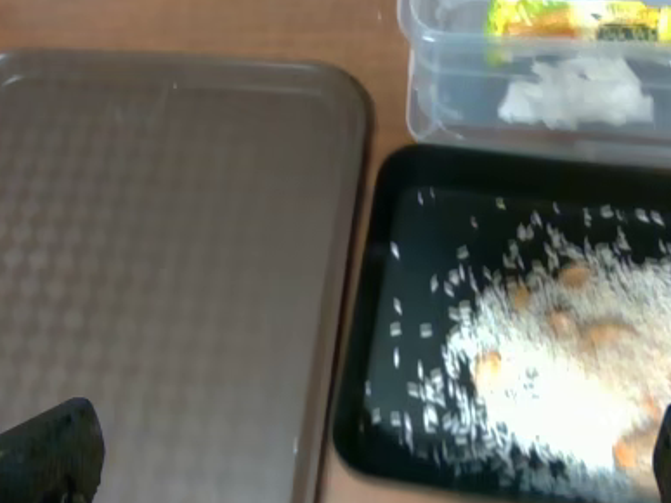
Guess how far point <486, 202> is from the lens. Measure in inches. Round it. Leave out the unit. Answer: 14
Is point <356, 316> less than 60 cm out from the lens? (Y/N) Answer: Y.
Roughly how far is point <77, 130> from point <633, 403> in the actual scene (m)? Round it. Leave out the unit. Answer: 0.40
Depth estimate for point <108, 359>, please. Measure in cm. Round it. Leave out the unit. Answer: 35
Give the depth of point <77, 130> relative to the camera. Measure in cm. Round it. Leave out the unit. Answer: 40
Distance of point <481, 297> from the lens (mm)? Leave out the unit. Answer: 329
